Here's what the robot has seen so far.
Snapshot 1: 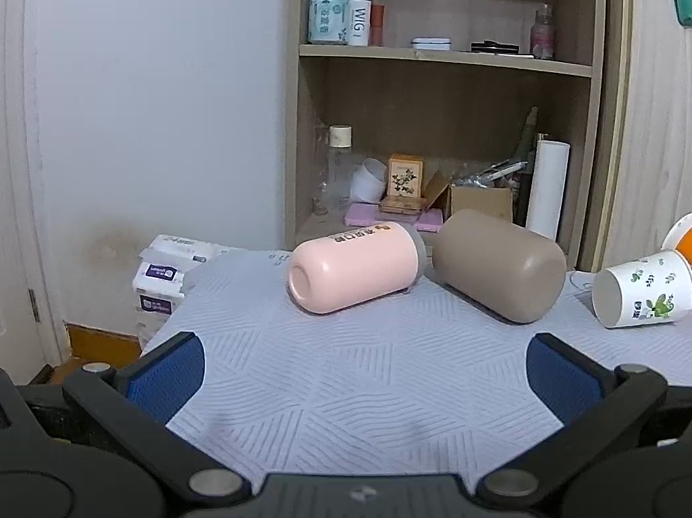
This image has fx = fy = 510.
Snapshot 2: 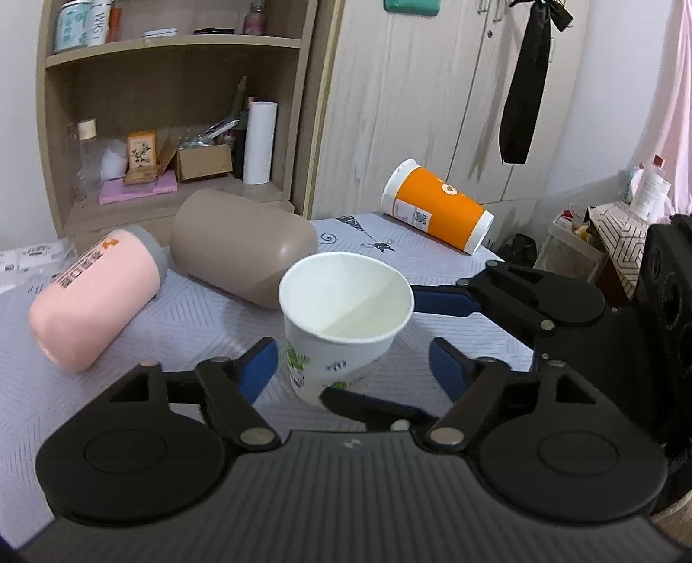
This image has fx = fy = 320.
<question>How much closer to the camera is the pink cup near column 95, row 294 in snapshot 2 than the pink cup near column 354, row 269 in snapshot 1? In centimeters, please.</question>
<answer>24.4</answer>
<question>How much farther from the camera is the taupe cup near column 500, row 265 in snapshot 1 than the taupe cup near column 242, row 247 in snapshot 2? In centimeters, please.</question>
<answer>17.8</answer>
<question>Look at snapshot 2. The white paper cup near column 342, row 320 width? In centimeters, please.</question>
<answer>6.0</answer>
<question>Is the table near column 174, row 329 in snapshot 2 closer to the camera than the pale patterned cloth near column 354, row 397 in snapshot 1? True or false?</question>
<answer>True</answer>
